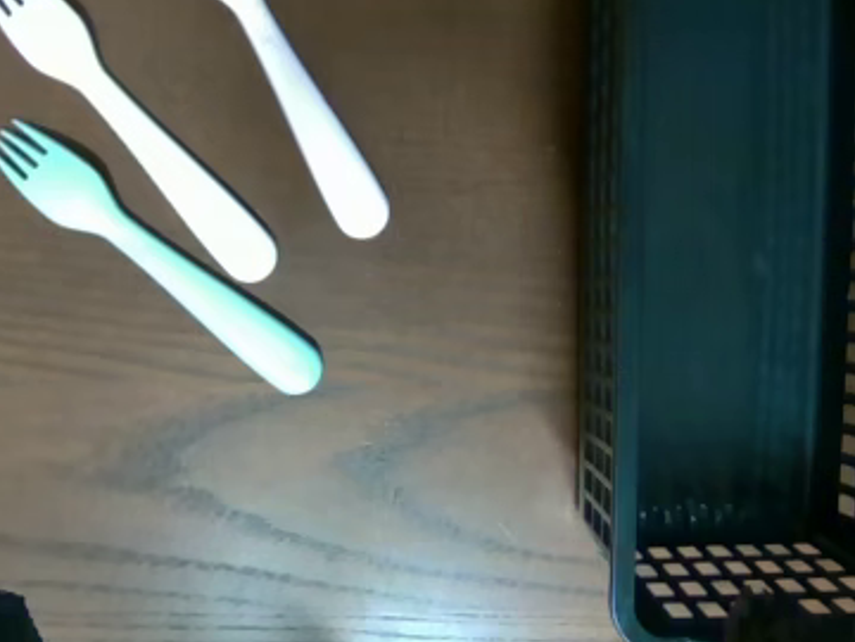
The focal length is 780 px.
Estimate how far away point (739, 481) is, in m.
0.33
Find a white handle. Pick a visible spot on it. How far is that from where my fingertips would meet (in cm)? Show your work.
Where the fingertips would meet: at (364, 635), depth ≈ 9.5 cm
White handle: at (226, 227), depth ≈ 30.8 cm
Ahead = object depth - fingertip depth = 30.8 - 9.5 = 21.3 cm
Right of the fingertips ≈ -5.7 cm
Down from the fingertips ≈ -8.8 cm
Total distance = sqrt(ahead^2 + right^2 + down^2) = sqrt(21.3^2 + (-5.7)^2 + (-8.8)^2) = 23.7 cm
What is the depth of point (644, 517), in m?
0.33
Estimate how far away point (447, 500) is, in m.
0.33
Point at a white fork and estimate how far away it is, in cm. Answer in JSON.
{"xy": [41, 24], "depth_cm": 29.8}
